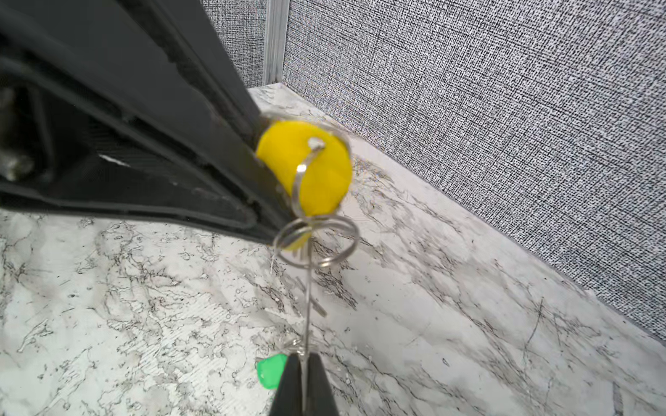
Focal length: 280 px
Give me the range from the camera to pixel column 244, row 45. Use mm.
approximately 715 mm
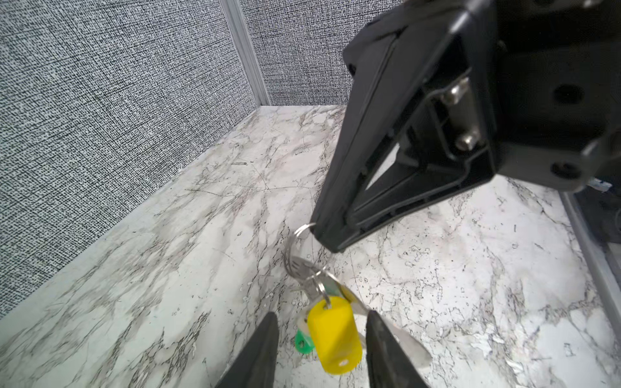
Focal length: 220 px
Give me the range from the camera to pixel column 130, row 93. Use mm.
approximately 460 mm
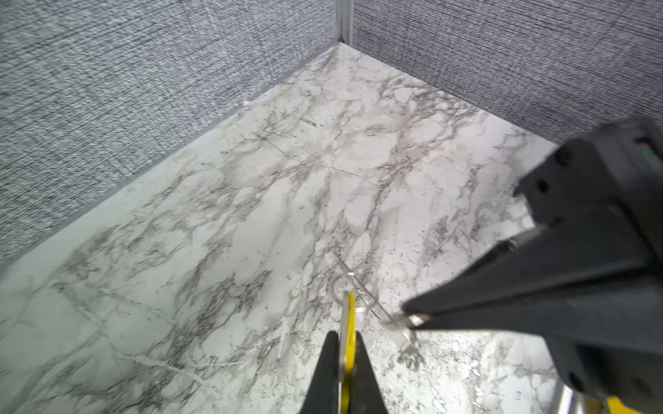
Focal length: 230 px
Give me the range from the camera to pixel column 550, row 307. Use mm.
approximately 76 mm
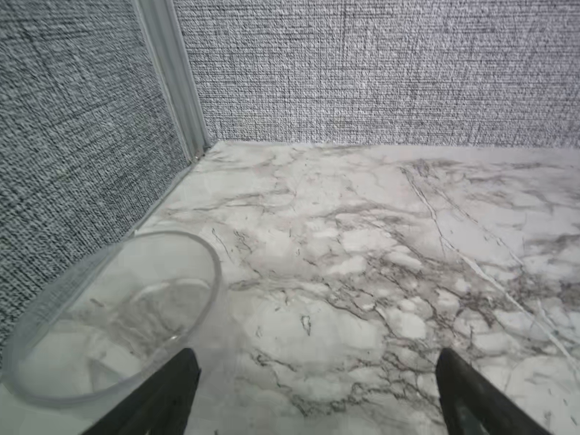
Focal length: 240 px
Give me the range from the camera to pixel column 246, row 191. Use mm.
approximately 349 mm
